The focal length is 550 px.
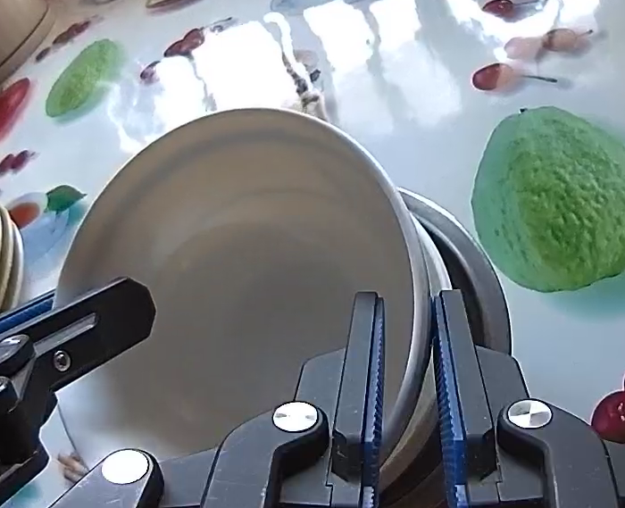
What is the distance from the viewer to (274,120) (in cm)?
14.9

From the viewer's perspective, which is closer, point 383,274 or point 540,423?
point 540,423

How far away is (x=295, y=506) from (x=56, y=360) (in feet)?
0.26

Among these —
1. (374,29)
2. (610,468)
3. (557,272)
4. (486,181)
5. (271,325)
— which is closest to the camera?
(610,468)

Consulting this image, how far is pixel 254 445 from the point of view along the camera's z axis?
7.9 centimetres

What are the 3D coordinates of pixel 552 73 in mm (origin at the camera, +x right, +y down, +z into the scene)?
(115, -86, 237)

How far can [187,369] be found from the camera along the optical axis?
169mm

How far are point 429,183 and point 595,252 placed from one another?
79mm

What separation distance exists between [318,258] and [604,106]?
6.11 inches

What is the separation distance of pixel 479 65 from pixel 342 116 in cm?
7.6

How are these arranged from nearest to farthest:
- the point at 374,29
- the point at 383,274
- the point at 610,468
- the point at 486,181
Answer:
1. the point at 610,468
2. the point at 383,274
3. the point at 486,181
4. the point at 374,29

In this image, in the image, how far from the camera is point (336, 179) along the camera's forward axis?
0.485ft

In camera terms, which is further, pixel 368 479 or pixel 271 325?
pixel 271 325

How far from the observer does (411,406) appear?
11.2 centimetres

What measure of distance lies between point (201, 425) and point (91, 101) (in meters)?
0.31

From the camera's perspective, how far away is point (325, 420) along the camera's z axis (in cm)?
8.4

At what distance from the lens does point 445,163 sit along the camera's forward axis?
236 millimetres

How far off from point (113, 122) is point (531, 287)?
0.29m

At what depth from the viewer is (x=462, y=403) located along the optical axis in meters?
0.09

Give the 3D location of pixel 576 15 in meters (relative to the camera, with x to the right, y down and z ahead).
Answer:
(0.139, -0.125, 0.248)

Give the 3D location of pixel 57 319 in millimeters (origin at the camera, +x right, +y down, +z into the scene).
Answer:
(-68, 19, 135)

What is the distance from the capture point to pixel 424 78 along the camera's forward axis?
268 mm

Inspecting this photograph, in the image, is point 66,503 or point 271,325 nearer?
point 66,503
